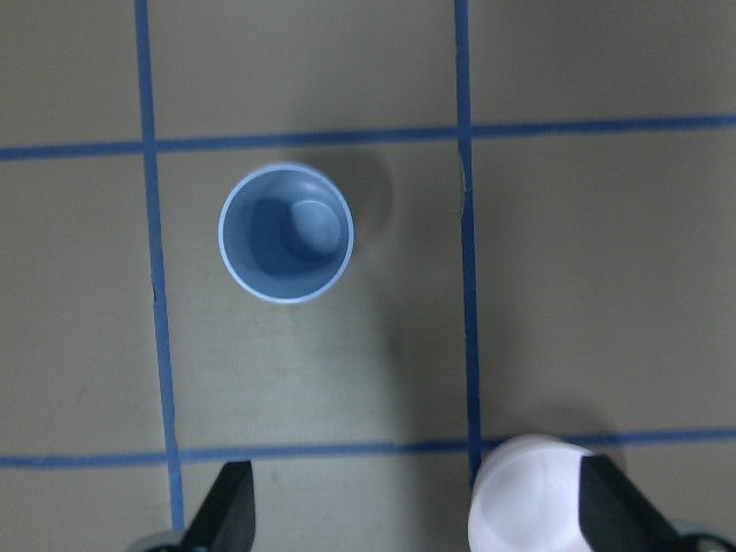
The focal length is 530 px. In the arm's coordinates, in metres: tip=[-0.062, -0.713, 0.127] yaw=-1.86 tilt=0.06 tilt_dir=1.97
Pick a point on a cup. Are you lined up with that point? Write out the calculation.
Cup: at (284, 234)
Going straight down, the gripper lands at: (403, 308)
Gap right in the picture: about -0.085 m
Gap up in the picture: about 0.056 m
Picture right, in the arm's axes = (cos(yaw), sin(yaw)) = (cos(-1.86), sin(-1.86)) = (-0.285, -0.958)
Picture up, in the arm's axes = (-sin(yaw), cos(yaw)) = (0.958, -0.285)
Move = gap right * picture right + gap up * picture up = -0.085 * (-0.285, -0.958) + 0.056 * (0.958, -0.285) = (0.078, 0.065) m
Target = tip + move = (-0.062, -0.713) + (0.078, 0.065) = (0.016, -0.648) m
Distance to move = sqrt(0.078^2 + 0.065^2) = 0.102 m
Lined up (within 0.02 m)? 0.102 >= 0.02, so no
